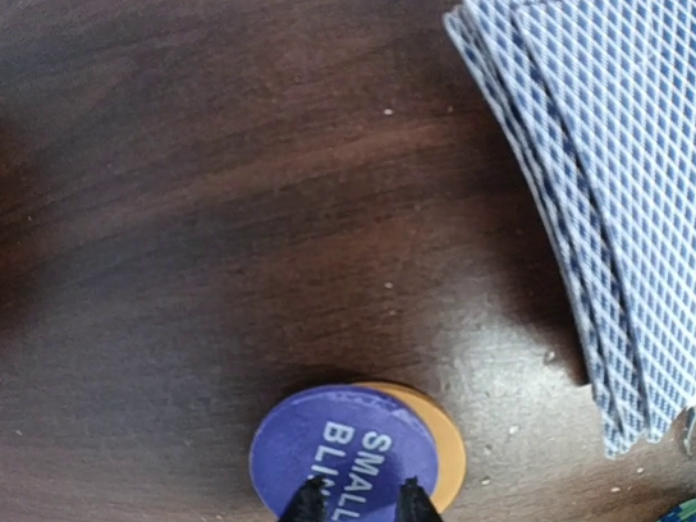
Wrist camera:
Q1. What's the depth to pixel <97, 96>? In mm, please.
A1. 90 millimetres

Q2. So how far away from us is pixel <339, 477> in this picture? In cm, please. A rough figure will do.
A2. 9 centimetres

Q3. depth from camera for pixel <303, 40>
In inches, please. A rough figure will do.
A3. 3 inches

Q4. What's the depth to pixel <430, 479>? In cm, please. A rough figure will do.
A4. 9 centimetres

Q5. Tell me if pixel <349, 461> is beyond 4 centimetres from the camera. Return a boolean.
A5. True

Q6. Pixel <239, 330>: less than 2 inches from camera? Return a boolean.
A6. False

